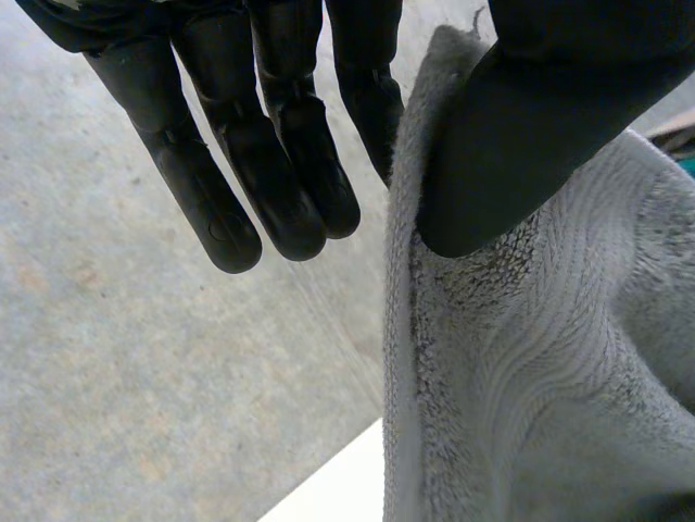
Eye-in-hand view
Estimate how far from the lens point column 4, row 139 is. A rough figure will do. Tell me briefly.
Close to 529 millimetres.
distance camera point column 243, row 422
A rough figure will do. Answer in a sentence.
I'd say 601 millimetres.
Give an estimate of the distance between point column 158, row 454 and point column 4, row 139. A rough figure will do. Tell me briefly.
Just about 444 millimetres.
